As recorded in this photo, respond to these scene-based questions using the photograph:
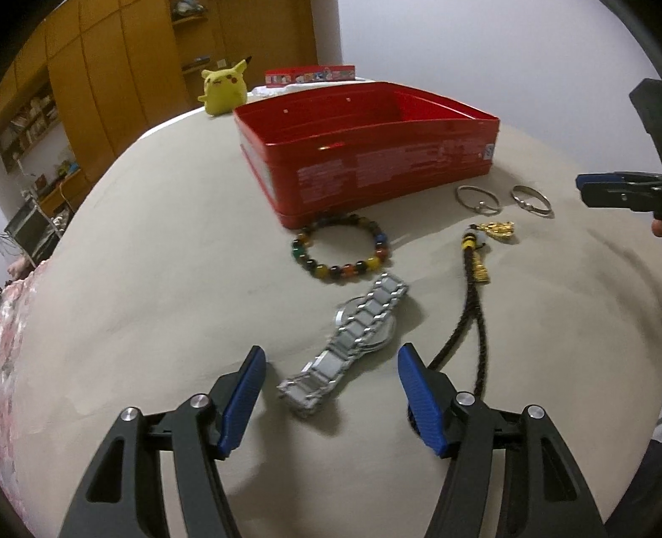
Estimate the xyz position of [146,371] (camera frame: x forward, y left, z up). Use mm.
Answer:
(119, 113, -60)

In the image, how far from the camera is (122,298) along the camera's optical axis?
161 mm

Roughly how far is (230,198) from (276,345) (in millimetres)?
169

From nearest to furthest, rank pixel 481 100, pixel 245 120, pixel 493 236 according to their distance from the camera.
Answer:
1. pixel 493 236
2. pixel 245 120
3. pixel 481 100

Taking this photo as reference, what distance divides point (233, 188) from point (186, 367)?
19.0cm

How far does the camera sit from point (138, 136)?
1.434 metres

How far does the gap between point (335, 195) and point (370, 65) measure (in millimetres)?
1977

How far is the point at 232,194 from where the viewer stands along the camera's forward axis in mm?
241

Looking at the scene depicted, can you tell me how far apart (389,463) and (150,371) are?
14.0 cm

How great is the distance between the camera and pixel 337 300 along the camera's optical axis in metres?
0.144

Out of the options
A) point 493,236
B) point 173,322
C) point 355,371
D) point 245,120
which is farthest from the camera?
point 245,120

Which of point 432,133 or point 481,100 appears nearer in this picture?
point 432,133

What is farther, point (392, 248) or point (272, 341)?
point (392, 248)

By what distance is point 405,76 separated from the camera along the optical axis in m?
1.250

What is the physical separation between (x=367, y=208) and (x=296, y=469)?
0.183 metres

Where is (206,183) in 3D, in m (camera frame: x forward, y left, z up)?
(0.270, 0.147, 0.103)

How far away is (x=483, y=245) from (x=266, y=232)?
16.0 centimetres

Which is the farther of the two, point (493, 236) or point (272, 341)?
point (493, 236)

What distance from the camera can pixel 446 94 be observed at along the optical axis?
1067 millimetres

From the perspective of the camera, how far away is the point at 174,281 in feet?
0.547

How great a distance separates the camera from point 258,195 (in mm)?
232

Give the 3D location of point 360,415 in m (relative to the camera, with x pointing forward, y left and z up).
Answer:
(0.101, -0.013, -0.064)

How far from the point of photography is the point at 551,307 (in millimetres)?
122
